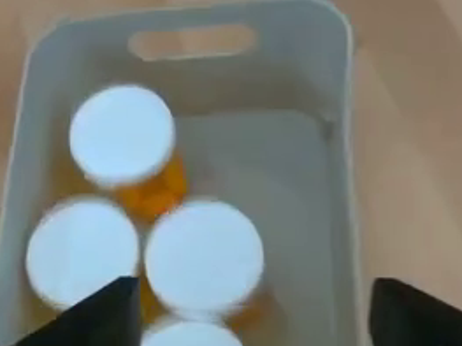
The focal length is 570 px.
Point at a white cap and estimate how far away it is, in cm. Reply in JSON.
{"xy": [83, 246], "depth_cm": 21.0}
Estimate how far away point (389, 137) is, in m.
0.272
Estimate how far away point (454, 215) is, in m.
0.253
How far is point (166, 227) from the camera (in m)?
0.208
